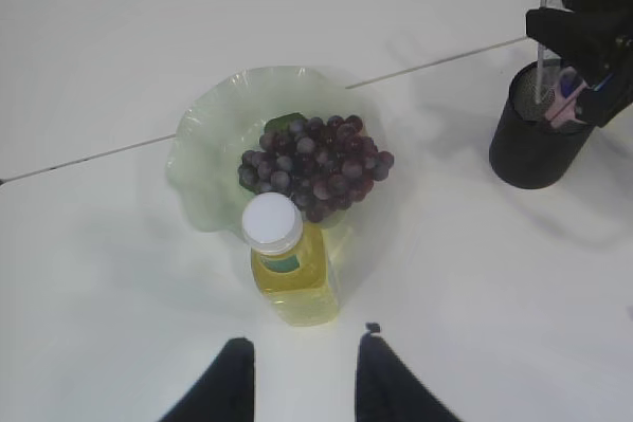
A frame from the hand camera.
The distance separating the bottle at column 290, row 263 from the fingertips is 10 in.
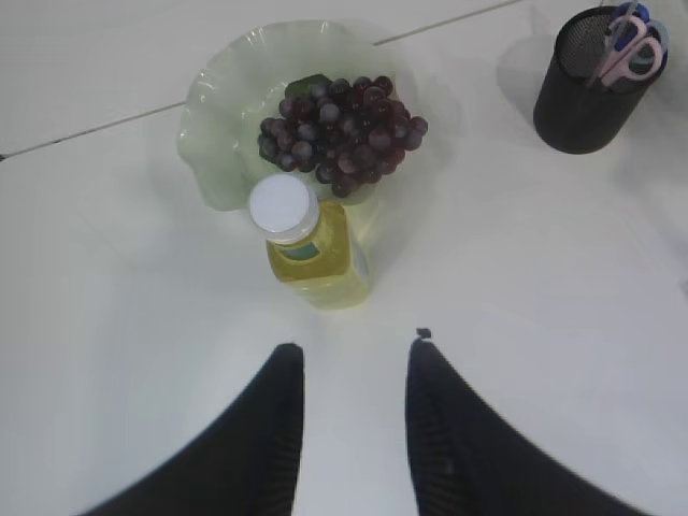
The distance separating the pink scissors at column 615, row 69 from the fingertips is 17 in.
